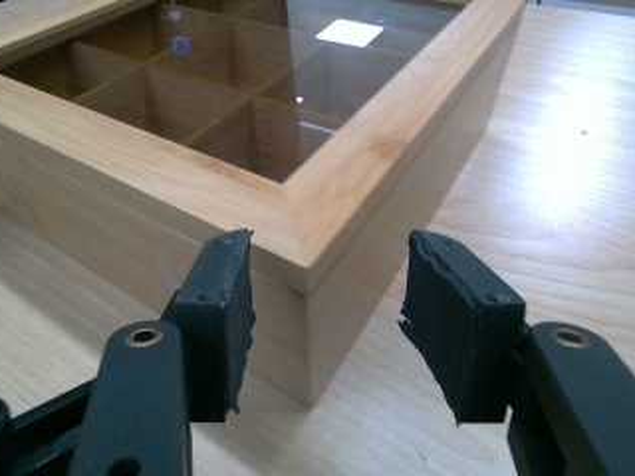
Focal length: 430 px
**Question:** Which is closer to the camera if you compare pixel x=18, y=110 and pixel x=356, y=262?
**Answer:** Pixel x=356, y=262

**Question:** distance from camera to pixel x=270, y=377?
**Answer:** 16.9 cm

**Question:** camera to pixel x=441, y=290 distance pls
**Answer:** 7.9 cm

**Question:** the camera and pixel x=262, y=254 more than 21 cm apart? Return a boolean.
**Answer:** False

